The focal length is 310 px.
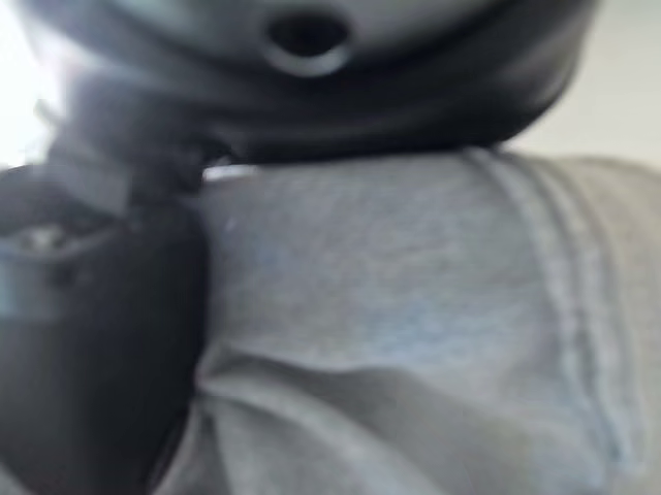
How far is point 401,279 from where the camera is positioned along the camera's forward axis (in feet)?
0.20

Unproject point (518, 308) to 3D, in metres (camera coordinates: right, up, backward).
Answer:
(0.038, -0.010, -0.062)

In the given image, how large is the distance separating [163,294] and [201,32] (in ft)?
0.14

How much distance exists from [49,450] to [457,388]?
0.07 m

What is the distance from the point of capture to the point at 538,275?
6.2 centimetres

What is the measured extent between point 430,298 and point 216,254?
45mm

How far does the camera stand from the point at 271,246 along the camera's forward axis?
0.216ft

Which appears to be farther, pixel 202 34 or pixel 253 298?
pixel 253 298

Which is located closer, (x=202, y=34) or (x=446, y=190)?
(x=202, y=34)

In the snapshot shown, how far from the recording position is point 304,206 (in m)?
0.06

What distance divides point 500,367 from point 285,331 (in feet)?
0.14

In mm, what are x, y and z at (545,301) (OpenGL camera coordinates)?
(43, -8, -61)

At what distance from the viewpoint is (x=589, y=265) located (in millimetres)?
60

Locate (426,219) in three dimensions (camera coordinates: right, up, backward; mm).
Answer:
(20, 8, -64)

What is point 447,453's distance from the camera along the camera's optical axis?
6.0 centimetres

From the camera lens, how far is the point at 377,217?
0.208 ft

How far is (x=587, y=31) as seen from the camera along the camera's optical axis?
0.05 metres

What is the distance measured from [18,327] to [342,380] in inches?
2.11

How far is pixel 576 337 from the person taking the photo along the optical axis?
60 mm
